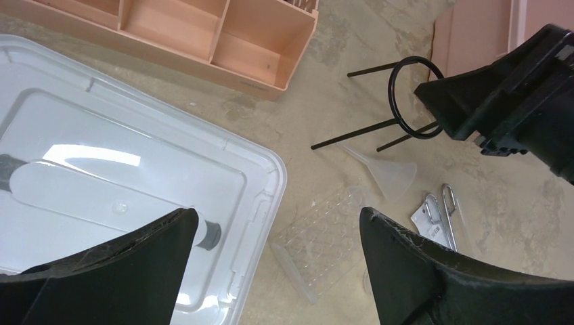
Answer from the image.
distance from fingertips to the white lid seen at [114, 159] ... 206 millimetres.
